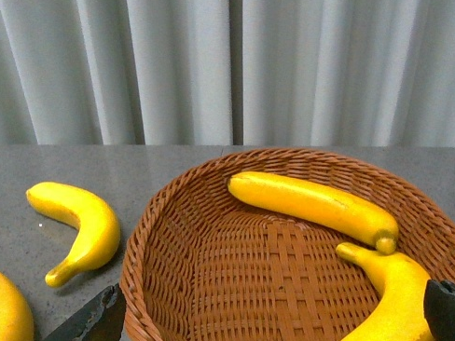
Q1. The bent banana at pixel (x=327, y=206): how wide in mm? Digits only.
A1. 38

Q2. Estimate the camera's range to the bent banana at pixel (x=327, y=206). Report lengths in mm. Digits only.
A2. 366

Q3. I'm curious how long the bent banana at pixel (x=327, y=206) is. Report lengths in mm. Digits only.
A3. 175

